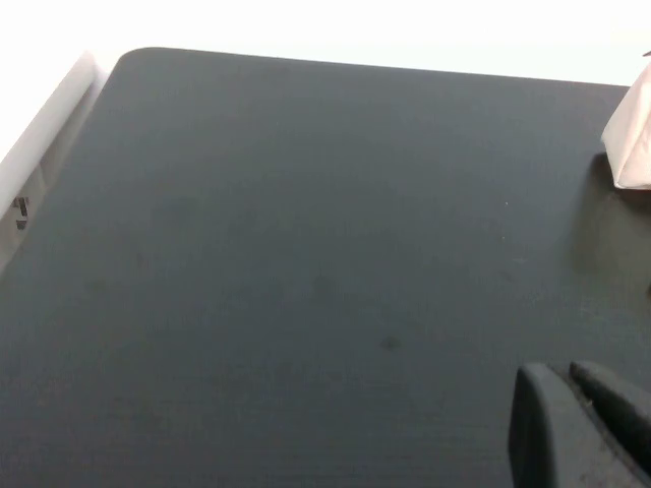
Q: Quick one: depth of point (x=507, y=225)? Report lengths in centimeters. Tell me briefly.
A: Maybe 38.9 cm.
Q: Give the 3D distance separating point (x=157, y=466) and point (x=182, y=278). Report lengths in centimeters. Answer in a sentence.
A: The distance is about 10.8 cm.
Q: What is the distance between the camera and point (x=182, y=278)? Report lengths in centimeters. Tell me briefly.
A: Somewhere near 32.8 cm.
Q: How far back from the lens is point (x=157, y=466)? Report lengths in centimeters. Tell me briefly.
A: Approximately 24.9 cm.
Q: Does point (x=628, y=287) appear deeper in the image than point (x=275, y=344)?
A: Yes.
